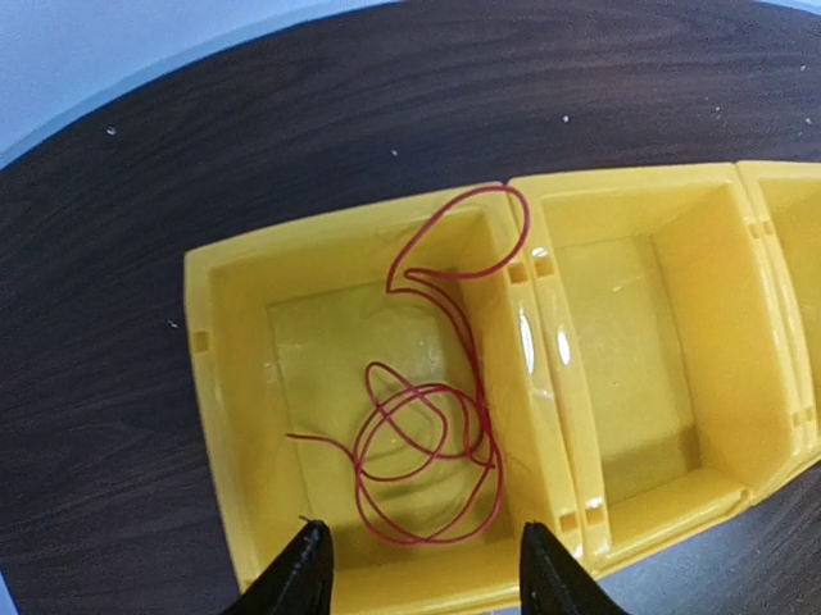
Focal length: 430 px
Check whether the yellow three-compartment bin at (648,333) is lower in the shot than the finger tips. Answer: no
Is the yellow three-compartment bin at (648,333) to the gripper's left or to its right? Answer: right
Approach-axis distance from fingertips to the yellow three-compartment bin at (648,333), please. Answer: 13.8 cm
